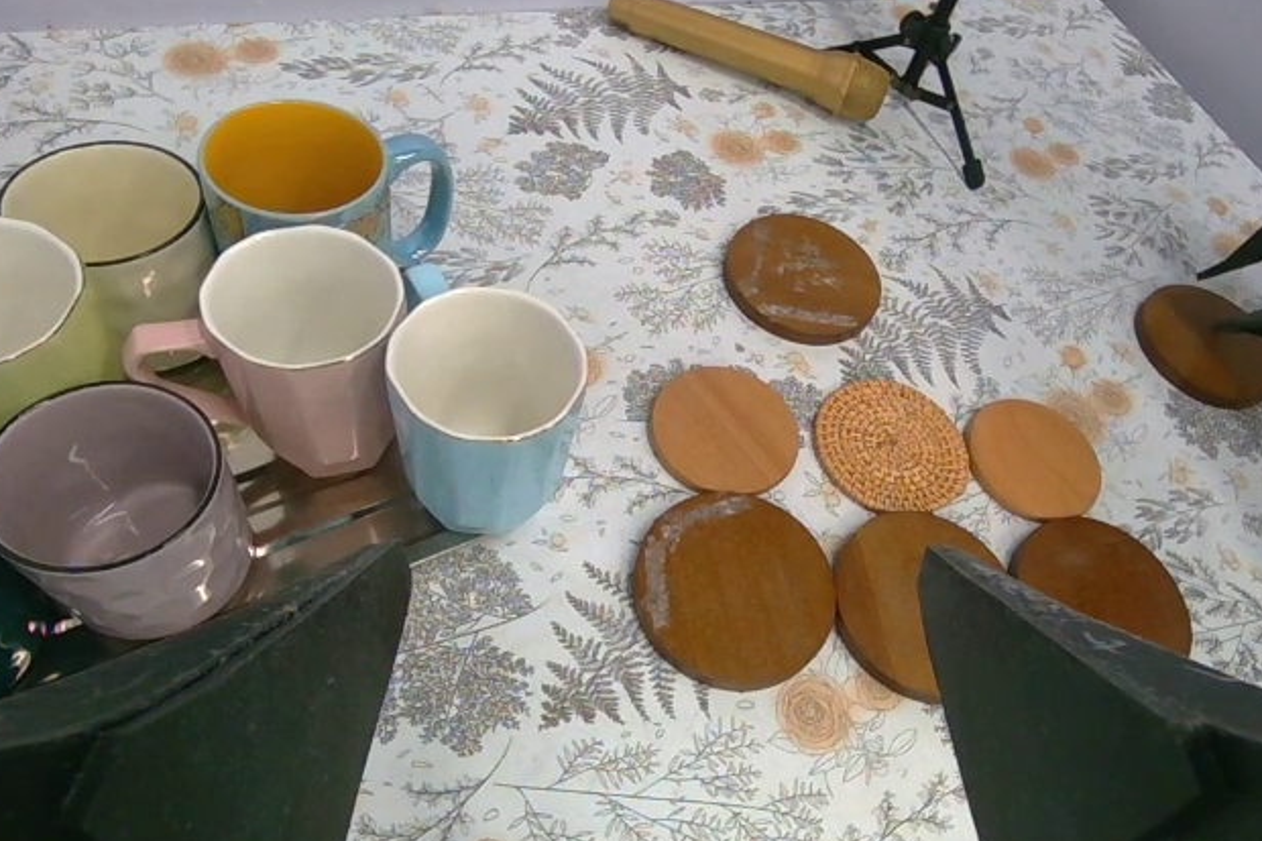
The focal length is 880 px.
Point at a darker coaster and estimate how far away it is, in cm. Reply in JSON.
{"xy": [1212, 363], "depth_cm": 62.9}
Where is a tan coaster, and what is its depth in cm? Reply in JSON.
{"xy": [731, 569], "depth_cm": 46.5}
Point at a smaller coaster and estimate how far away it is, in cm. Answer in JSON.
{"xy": [888, 440], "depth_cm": 53.9}
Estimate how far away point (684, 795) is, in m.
0.411
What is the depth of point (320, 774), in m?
0.113
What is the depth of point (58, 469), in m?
0.368
